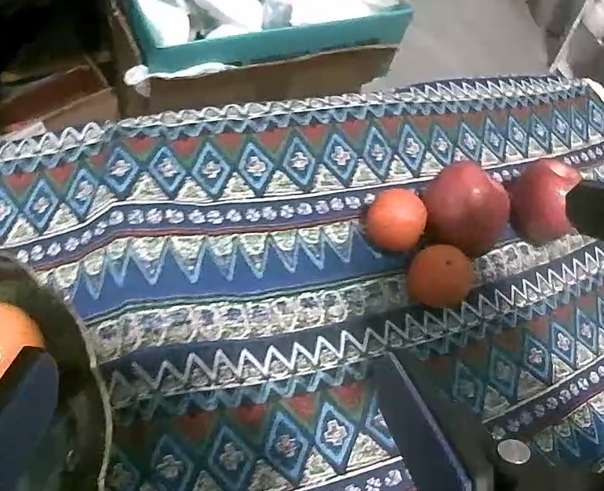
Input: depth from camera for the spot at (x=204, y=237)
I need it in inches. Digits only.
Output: 12.7
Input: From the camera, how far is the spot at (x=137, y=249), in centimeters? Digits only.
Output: 29.6
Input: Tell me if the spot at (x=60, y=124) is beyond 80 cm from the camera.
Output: No.
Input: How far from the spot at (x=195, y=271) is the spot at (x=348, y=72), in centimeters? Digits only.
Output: 41.1
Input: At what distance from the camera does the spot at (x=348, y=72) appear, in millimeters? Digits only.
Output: 608
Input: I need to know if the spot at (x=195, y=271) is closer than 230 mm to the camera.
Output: No.
